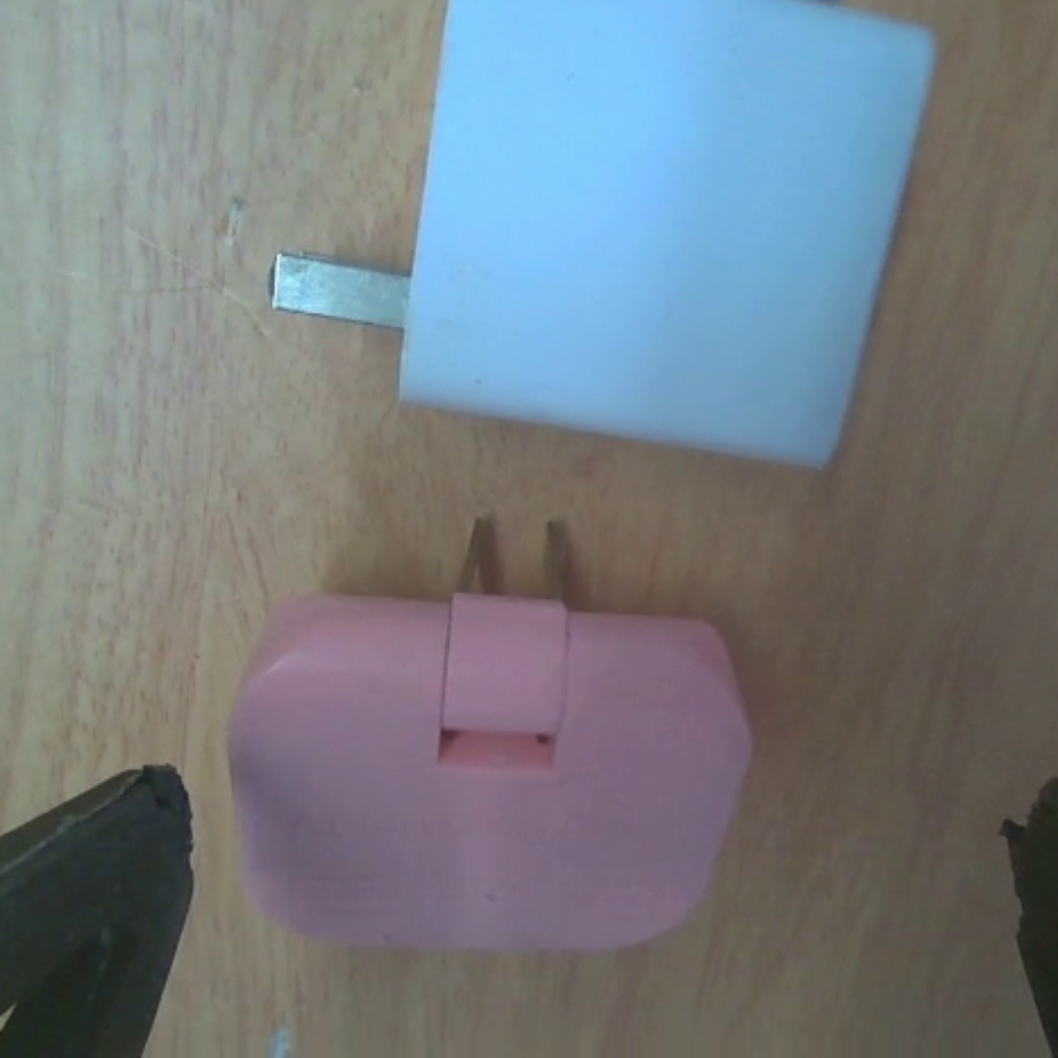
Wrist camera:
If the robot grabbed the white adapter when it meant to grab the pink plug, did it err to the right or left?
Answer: right
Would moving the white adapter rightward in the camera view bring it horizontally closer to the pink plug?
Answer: no
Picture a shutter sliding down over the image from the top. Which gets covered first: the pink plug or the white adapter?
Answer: the white adapter
